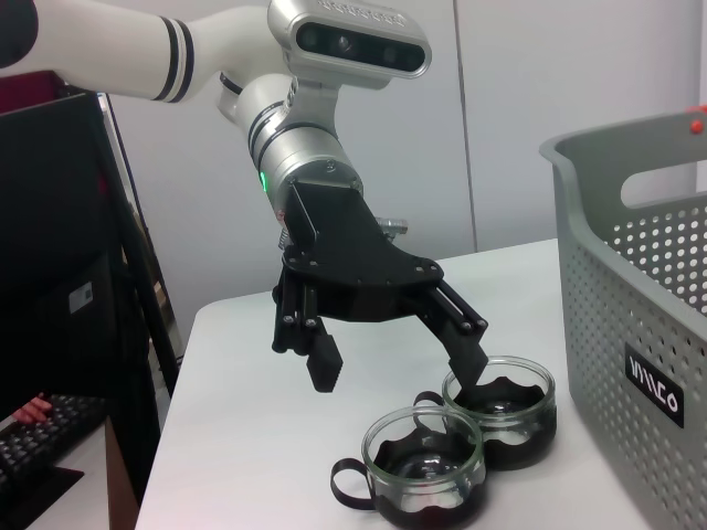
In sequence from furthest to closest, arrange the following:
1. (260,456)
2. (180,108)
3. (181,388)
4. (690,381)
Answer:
1. (180,108)
2. (181,388)
3. (260,456)
4. (690,381)

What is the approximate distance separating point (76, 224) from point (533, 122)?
0.588 meters

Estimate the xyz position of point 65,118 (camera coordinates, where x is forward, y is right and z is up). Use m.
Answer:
(0.826, -0.360, 0.185)

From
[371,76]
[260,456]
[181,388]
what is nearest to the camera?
[371,76]

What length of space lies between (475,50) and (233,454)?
50.0 cm

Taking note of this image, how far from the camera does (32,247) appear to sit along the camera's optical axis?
817 mm

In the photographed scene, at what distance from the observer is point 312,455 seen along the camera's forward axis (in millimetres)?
481

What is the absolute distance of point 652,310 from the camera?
31.1 cm

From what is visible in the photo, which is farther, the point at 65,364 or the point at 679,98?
the point at 65,364

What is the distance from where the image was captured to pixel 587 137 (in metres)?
0.454

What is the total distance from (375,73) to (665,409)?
248 millimetres

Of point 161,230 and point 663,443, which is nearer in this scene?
point 663,443

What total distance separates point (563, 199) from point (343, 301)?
0.488 feet

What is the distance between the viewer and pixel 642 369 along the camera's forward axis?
34.2 centimetres

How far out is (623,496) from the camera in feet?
1.308

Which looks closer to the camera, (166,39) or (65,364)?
(166,39)

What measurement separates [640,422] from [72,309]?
0.757m

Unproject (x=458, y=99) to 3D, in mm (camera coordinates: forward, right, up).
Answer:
(760, 112, 192)

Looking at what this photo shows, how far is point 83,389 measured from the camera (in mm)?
954

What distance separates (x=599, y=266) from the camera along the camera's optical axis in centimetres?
36.0

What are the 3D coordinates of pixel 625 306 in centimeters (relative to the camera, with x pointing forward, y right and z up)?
(33.8, 13.3, -1.8)

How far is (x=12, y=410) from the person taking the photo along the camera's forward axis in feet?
2.727

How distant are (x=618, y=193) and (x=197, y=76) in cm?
30.8
